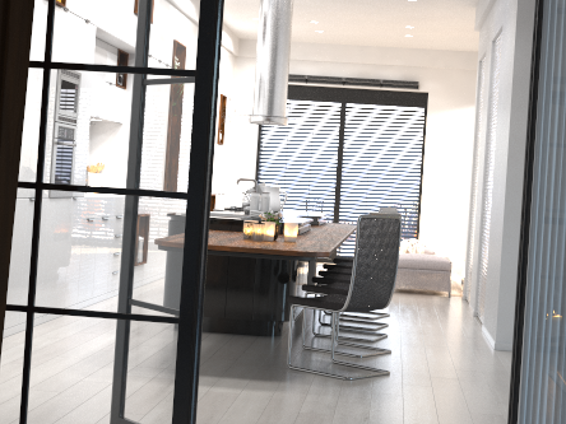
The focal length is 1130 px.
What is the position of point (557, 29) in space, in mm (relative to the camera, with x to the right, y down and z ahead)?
(1062, -704, 4333)

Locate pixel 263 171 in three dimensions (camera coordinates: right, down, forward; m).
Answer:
(-0.30, -0.63, 17.50)

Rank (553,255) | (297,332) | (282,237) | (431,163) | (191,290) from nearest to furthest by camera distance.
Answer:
(553,255) < (191,290) < (282,237) < (297,332) < (431,163)

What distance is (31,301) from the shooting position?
4807mm

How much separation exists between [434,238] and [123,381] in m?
12.7

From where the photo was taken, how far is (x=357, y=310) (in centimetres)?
710

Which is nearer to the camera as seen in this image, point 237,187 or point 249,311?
point 249,311

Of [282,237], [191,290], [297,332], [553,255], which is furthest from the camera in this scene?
[297,332]

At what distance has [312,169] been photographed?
57.2 feet

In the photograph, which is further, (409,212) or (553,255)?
(409,212)

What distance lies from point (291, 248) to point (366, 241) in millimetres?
548

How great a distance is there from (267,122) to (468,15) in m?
3.59

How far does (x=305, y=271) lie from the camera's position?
9.50m

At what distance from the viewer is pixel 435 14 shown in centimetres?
1364

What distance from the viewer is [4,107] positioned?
441 centimetres

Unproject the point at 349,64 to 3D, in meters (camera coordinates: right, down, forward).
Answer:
(1.02, -2.26, 17.17)

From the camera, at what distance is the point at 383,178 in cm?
1733

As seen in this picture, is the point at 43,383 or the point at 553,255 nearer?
the point at 553,255

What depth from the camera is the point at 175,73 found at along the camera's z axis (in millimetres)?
4724

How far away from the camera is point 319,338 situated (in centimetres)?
877

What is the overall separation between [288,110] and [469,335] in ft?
28.4

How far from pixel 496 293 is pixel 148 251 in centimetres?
476

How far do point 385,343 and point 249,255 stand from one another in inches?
97.1
